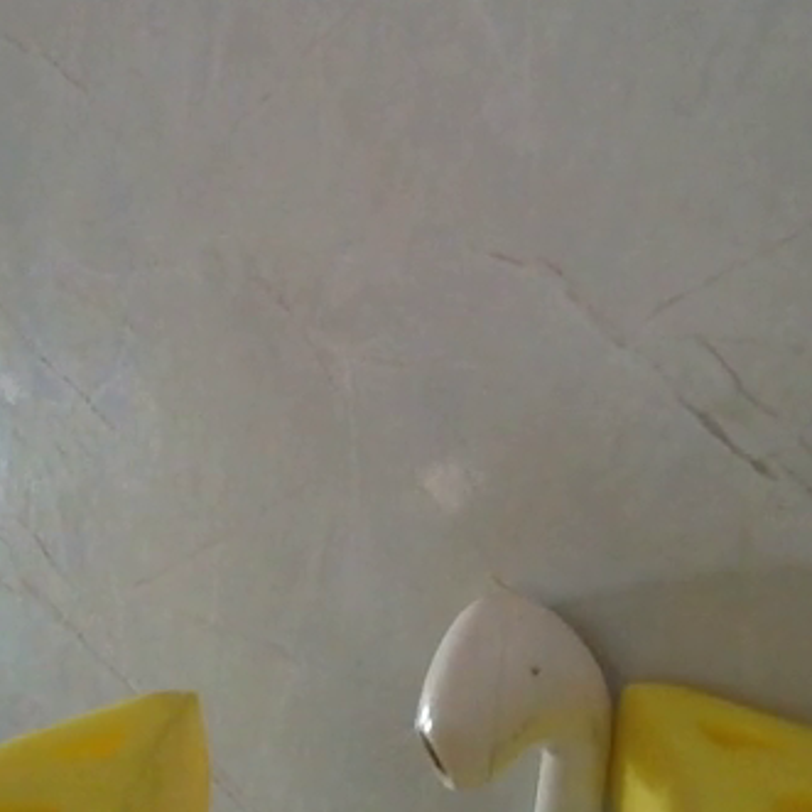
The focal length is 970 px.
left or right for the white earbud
right
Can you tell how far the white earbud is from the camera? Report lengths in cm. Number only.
9.2
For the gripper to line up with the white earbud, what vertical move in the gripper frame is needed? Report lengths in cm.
up: 0.6
